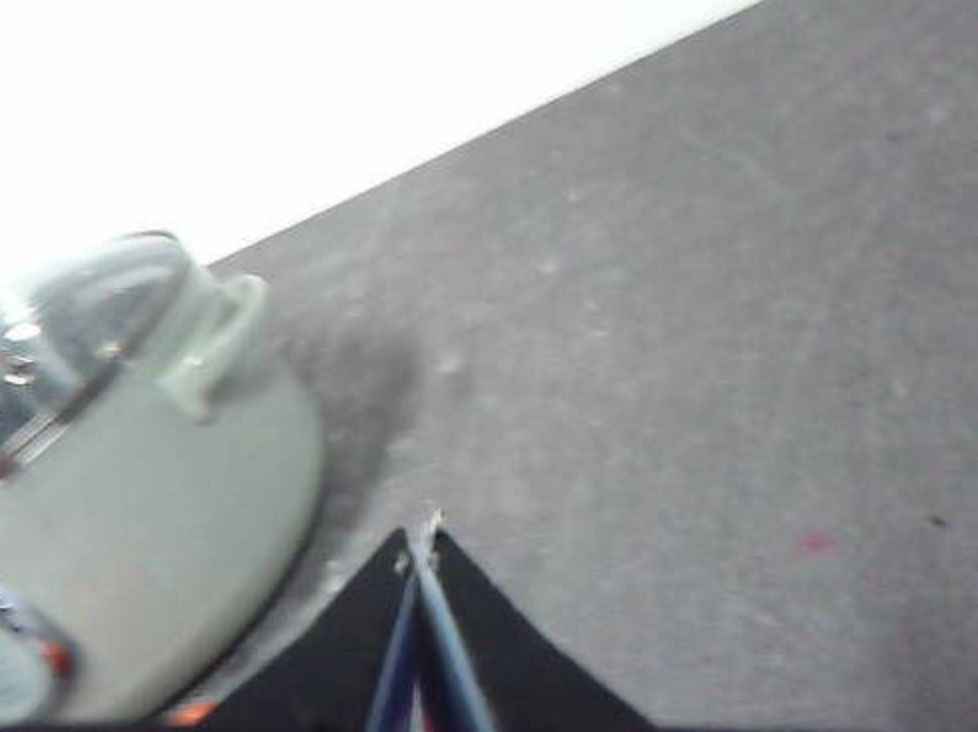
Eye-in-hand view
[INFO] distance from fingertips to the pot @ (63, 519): 24 cm
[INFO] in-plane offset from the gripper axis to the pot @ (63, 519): left 13 cm, down 10 cm
